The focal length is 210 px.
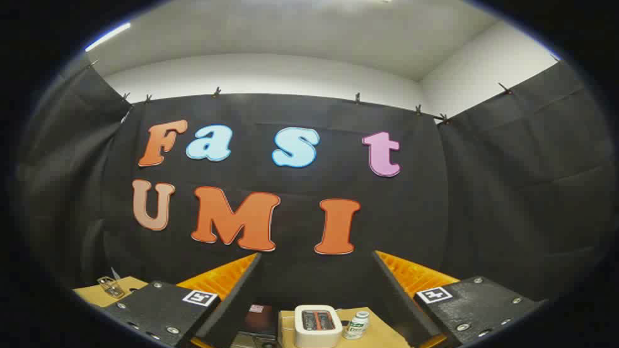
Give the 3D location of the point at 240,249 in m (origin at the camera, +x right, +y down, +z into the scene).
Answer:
(-0.278, 0.340, 0.739)

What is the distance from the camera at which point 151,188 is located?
0.774m

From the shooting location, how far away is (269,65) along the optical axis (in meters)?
1.620

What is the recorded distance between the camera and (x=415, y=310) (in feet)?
0.212

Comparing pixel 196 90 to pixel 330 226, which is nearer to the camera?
pixel 330 226

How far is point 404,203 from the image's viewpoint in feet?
2.871

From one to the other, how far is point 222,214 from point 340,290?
24.01 inches

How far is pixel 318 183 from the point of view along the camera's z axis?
2.811 feet

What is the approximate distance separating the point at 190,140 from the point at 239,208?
1.475ft

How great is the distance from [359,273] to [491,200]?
0.741m

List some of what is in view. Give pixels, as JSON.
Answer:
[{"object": "oven", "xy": [257, 334]}, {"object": "small bottle", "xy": [357, 324]}, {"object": "white toaster", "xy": [318, 326]}]

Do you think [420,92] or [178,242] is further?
[420,92]

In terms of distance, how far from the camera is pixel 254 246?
2.441ft

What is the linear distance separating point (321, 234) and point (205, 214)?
49.1 centimetres

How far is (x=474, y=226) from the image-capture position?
73.6 centimetres

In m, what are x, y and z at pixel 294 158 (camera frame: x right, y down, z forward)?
(-0.066, -0.076, 0.882)

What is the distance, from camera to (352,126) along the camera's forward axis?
966 mm
